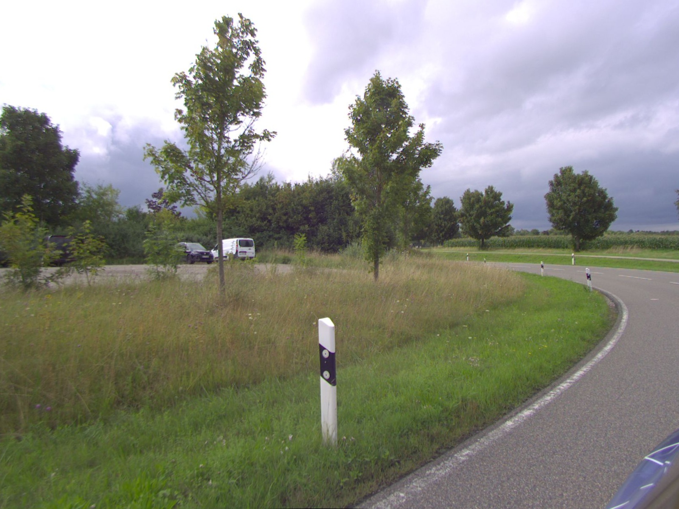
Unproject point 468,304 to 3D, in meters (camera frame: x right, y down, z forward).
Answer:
(3.41, 1.29, 11.40)

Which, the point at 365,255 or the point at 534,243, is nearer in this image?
the point at 365,255

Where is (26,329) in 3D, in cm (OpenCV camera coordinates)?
(-474, 109, 619)

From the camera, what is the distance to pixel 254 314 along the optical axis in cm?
775

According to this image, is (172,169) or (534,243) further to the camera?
(534,243)

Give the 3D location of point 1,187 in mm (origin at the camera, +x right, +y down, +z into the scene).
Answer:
(-23468, -4468, 28185)

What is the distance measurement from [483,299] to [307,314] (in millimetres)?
5986

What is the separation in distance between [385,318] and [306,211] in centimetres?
3168

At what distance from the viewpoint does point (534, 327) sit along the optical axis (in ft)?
28.8

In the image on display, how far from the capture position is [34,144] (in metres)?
29.1

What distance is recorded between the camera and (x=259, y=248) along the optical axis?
3755 centimetres

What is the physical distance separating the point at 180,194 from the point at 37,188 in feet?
93.0

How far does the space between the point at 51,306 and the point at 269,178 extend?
3963cm

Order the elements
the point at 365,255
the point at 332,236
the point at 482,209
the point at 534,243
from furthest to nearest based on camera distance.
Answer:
the point at 534,243 → the point at 482,209 → the point at 332,236 → the point at 365,255

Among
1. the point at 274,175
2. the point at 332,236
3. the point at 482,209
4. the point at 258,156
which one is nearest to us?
the point at 258,156

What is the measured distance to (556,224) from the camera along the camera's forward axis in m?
55.9

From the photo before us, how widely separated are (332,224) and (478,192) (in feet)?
132

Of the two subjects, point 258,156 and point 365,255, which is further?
point 365,255

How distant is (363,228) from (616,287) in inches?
489

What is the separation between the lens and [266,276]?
44.5ft

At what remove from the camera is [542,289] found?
62.3ft

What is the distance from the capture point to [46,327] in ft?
22.7

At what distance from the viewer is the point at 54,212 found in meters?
31.3
